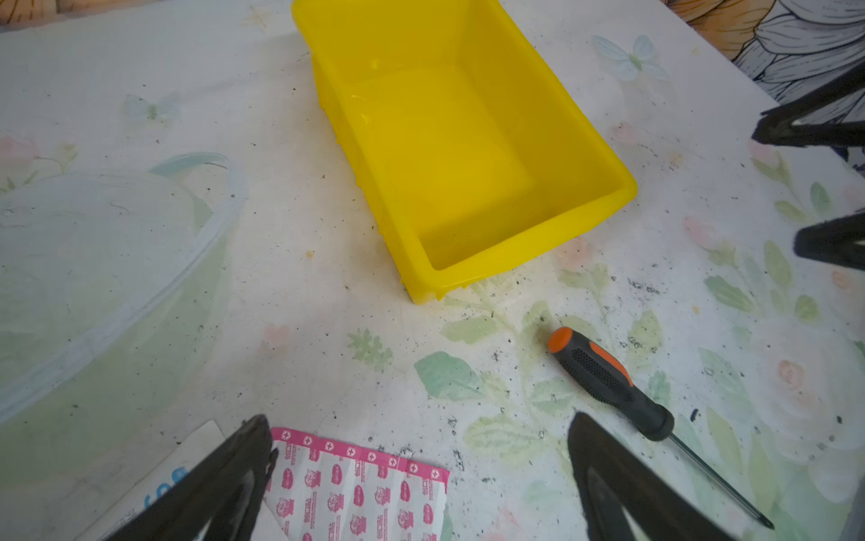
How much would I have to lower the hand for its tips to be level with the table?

13 cm

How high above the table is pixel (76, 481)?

0 cm

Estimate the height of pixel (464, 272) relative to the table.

7 cm

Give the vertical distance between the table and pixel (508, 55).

6 cm

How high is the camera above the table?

23 cm

